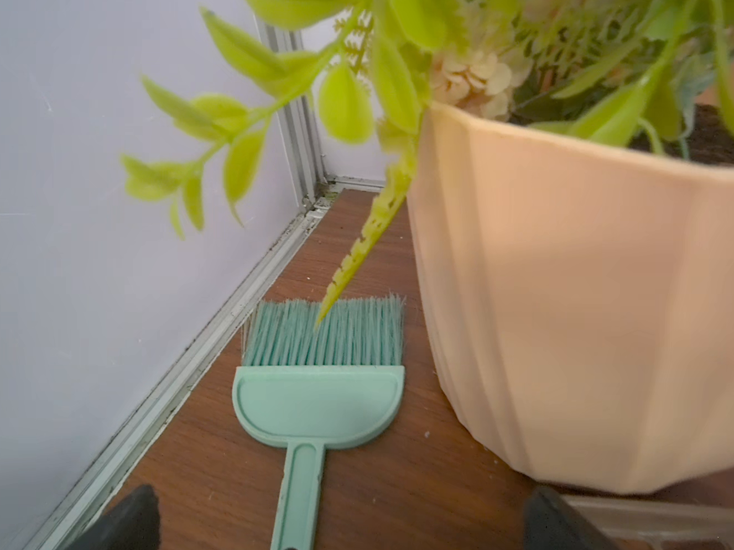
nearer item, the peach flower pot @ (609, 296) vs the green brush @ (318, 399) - the peach flower pot
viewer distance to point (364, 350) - 28.1 cm
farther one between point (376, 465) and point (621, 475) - point (376, 465)
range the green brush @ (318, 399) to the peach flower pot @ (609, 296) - 19.1 cm
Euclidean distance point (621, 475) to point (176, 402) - 29.4 cm
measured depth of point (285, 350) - 28.6 cm
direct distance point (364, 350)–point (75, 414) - 21.8 cm
